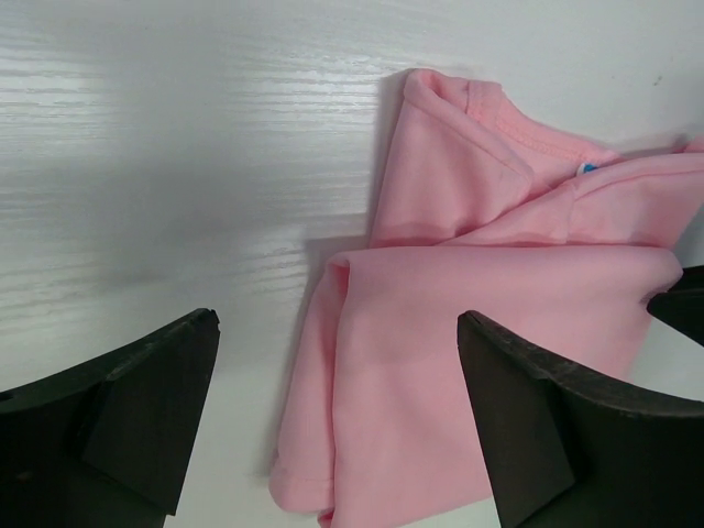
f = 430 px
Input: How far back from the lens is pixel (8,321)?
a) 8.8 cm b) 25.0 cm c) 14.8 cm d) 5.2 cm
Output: c
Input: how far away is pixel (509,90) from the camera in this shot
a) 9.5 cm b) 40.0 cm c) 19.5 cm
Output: c
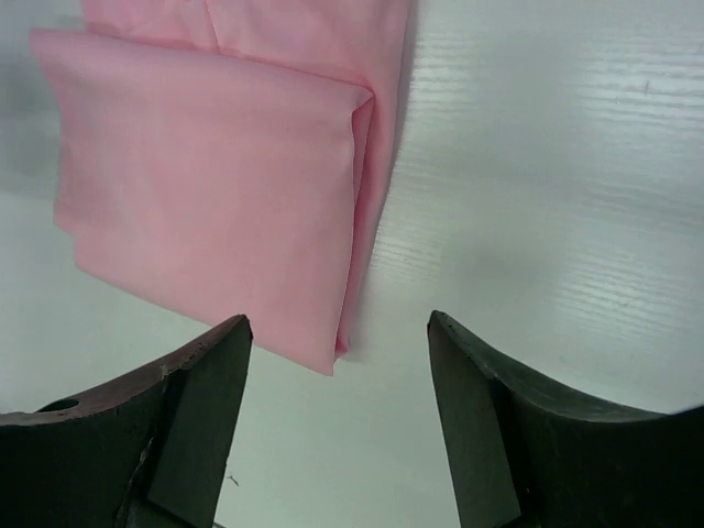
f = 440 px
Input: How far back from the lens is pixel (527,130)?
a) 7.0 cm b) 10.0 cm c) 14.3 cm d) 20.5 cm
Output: d
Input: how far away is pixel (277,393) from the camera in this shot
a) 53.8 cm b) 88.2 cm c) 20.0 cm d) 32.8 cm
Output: d
